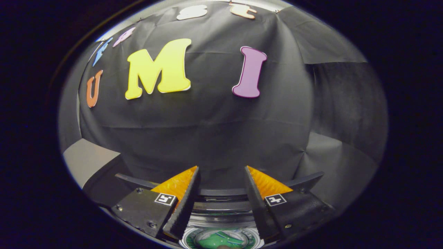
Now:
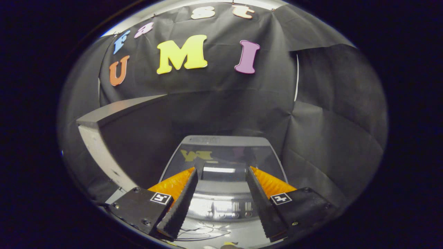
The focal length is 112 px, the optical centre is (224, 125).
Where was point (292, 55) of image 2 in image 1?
[310, 70]
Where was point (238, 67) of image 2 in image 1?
[238, 88]
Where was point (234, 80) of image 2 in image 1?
[232, 107]
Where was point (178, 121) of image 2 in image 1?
[160, 162]
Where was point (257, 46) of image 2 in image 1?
[264, 56]
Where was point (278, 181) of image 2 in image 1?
on the gripper
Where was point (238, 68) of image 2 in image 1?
[237, 90]
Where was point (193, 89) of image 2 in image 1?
[172, 122]
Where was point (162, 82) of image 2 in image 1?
[134, 111]
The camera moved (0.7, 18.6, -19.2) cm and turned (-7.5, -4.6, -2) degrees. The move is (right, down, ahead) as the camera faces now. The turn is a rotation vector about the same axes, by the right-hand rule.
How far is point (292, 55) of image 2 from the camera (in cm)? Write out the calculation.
In image 1: (310, 70)
Lens distortion: too large to triangulate
Depth ~ 49.6 cm
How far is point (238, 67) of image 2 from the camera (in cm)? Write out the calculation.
In image 1: (238, 88)
Lens distortion: too large to triangulate
Depth ~ 60.0 cm
